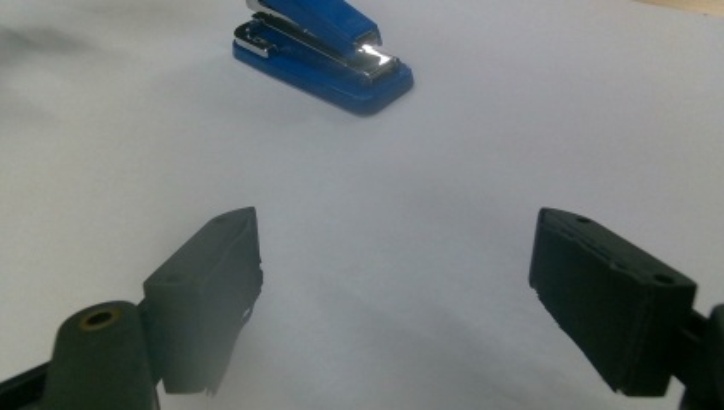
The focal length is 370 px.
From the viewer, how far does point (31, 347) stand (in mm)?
133

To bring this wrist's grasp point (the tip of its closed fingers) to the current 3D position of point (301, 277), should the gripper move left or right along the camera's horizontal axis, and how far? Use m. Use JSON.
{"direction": "left", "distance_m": 0.033}

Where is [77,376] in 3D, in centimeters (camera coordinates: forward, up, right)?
(5.0, -2.3, -3.8)

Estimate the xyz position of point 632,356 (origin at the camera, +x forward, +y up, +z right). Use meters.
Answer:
(0.065, -0.027, 0.048)

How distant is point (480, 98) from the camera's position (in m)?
0.219

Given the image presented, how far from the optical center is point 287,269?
5.89 inches

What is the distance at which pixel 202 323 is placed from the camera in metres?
0.065

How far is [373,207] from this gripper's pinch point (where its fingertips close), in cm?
5.6

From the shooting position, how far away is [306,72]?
0.228 meters

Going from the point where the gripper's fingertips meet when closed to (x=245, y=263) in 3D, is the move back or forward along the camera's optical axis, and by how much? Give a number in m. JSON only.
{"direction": "back", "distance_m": 0.029}

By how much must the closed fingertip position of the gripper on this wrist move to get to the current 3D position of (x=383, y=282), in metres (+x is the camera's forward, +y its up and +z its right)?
(0.031, -0.024, 0.000)

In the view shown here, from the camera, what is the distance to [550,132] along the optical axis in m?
0.196

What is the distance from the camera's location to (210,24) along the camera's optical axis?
0.307 metres

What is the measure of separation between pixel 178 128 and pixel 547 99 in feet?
0.705

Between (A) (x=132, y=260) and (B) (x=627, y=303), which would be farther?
(A) (x=132, y=260)

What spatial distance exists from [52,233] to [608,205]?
0.250 metres

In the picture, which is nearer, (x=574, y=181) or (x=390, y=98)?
(x=574, y=181)

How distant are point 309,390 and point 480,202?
0.343ft

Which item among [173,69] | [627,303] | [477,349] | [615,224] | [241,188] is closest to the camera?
[627,303]

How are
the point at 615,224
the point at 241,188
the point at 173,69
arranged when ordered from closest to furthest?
the point at 615,224
the point at 241,188
the point at 173,69

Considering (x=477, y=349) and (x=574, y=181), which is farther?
(x=574, y=181)

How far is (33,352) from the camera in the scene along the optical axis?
132 millimetres

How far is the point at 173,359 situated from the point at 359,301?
82 millimetres

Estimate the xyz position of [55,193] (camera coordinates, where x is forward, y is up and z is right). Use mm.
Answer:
(184, 5, -153)

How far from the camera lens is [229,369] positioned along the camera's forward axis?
0.125 metres

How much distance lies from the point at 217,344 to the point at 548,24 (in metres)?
0.311

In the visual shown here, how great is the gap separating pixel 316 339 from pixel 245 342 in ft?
0.084
